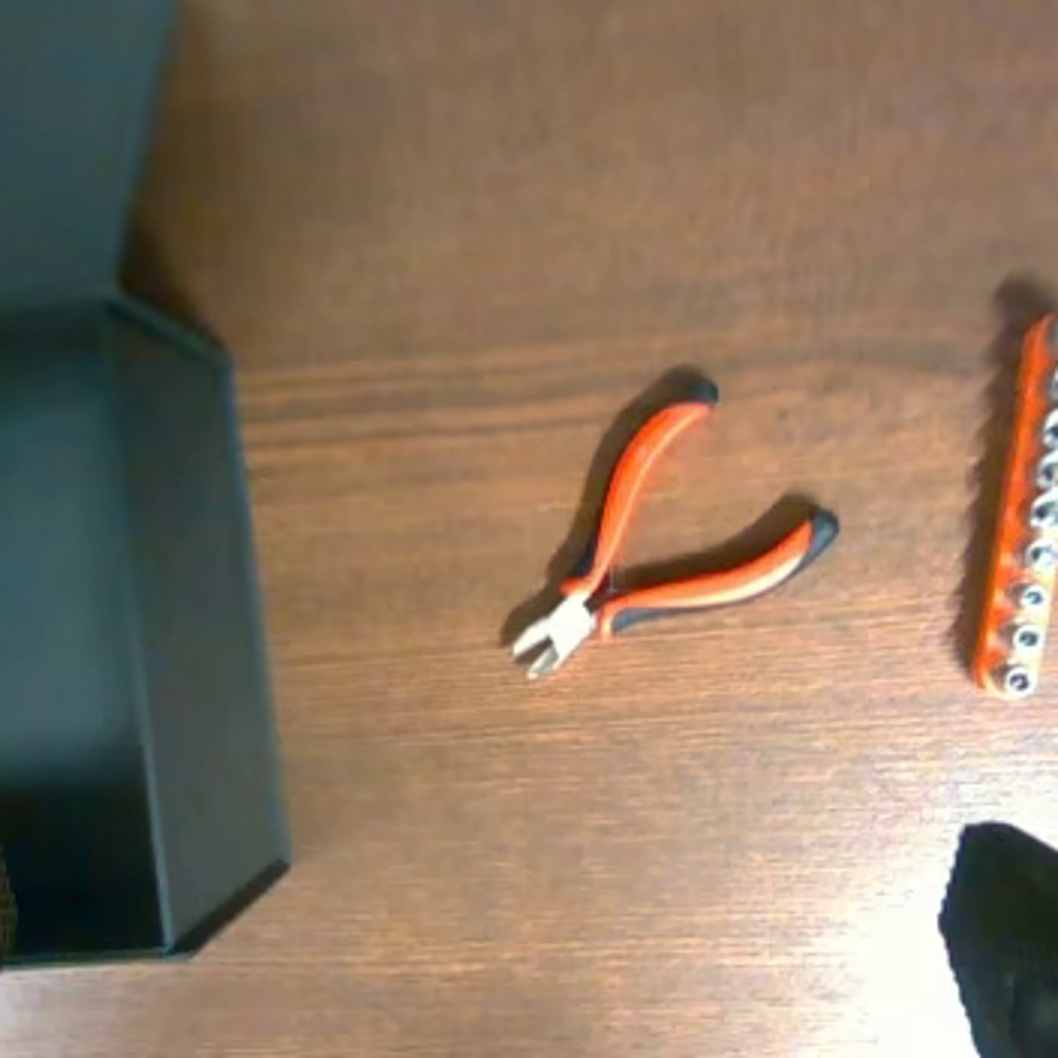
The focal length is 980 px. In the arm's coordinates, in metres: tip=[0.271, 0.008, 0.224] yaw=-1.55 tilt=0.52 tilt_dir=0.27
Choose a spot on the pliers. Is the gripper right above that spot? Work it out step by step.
Pliers: pixel (599, 611)
Spot straight below the gripper: (575, 673)
Offset right in the picture ≈ 0.008 m
Offset up in the picture ≈ 0.021 m
Picture right, in the arm's axes = (cos(yaw), sin(yaw)) = (cos(-1.55), sin(-1.55)) = (0.021, -1.000)
Picture up, in the arm's axes = (-sin(yaw), cos(yaw)) = (1.000, 0.021)
Move = offset right × picture right + offset up × picture up = 0.008 × (0.021, -1.000) + 0.021 × (1.000, 0.021) = (0.021, -0.008) m
New position = tip + move = (0.271, 0.008) + (0.021, -0.008) = (0.292, 0.000) m
Distance to move = √(0.021² + (-0.008)²) = 0.022 m
Lined up (within 0.02 m)? 0.022 ≥ 0.02, so no
